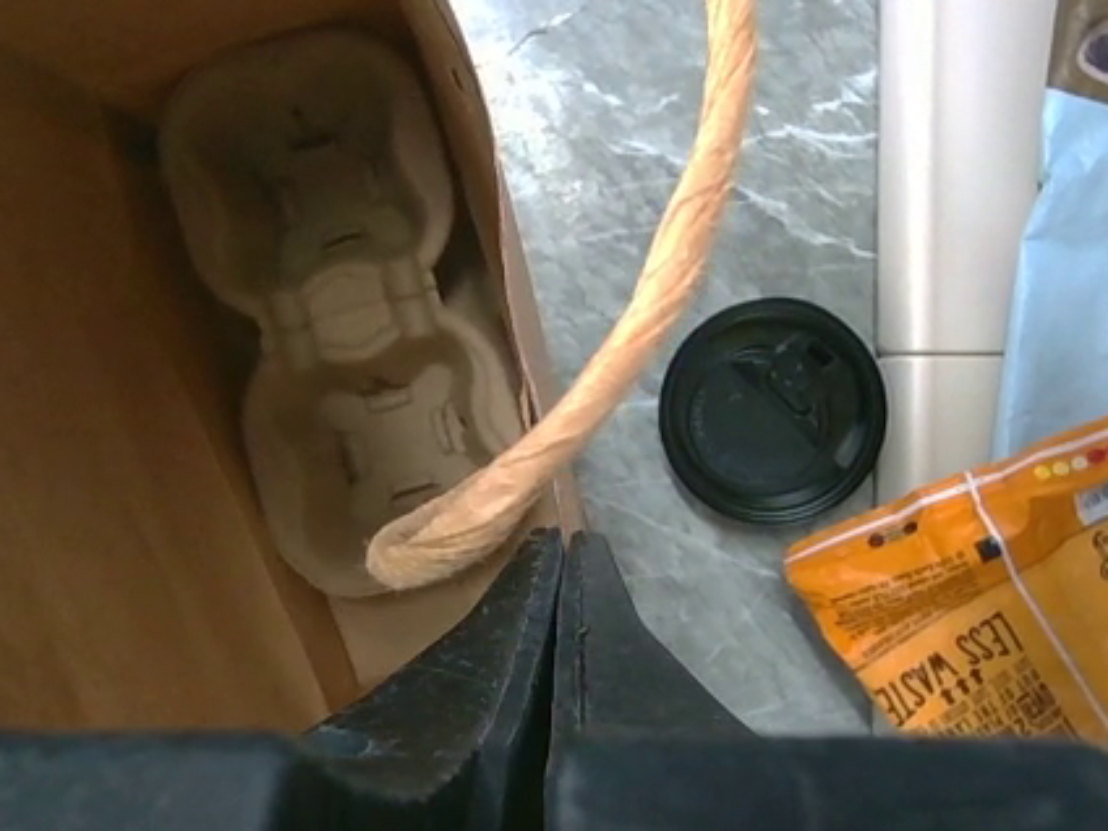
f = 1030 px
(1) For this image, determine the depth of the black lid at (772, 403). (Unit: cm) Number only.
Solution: 42.9
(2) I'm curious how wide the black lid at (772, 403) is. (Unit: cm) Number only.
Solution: 9.2
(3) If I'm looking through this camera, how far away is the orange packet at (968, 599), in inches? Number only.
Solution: 15.7
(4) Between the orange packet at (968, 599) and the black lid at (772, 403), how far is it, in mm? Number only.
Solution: 109
